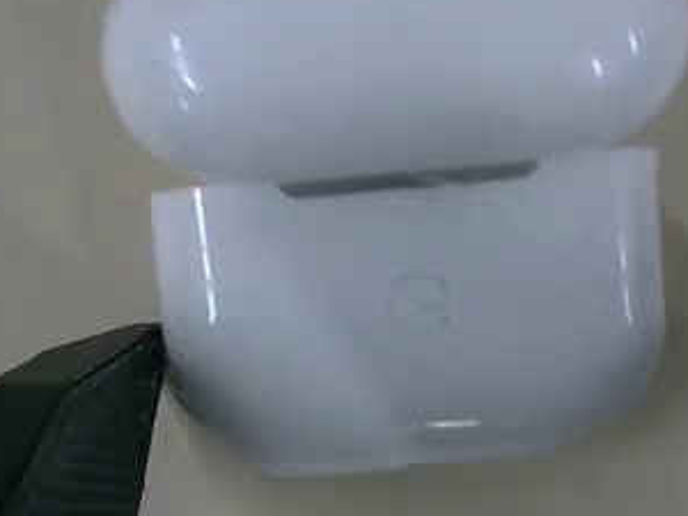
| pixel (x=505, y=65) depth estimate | 2.9 inches. |
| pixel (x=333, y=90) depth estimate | 2.9 inches. |
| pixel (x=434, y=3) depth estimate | 2.9 inches. |
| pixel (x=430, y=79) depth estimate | 2.9 inches. |
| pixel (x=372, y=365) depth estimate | 3.5 inches. |
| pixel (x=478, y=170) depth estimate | 3.3 inches. |
